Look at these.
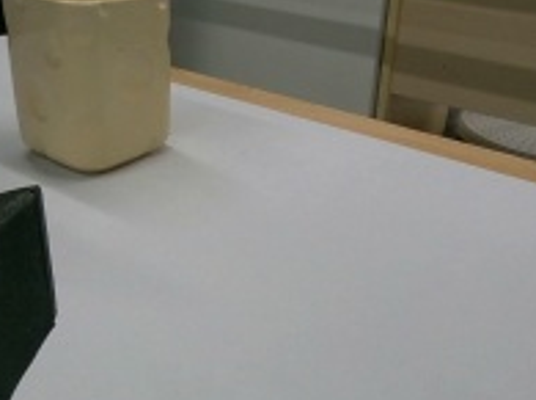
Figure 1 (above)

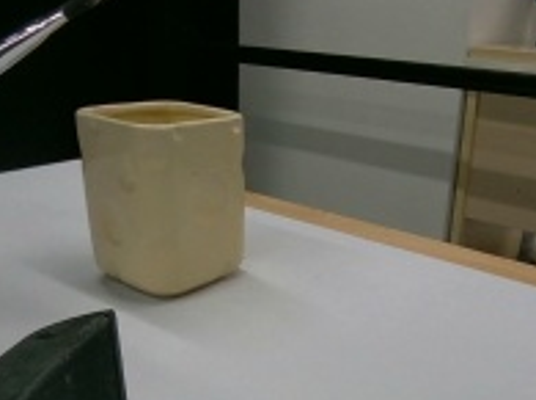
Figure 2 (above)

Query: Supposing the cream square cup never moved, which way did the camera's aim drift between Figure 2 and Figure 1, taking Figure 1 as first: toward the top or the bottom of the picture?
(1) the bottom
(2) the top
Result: (2)
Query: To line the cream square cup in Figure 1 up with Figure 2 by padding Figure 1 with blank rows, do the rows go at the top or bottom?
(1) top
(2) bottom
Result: (1)
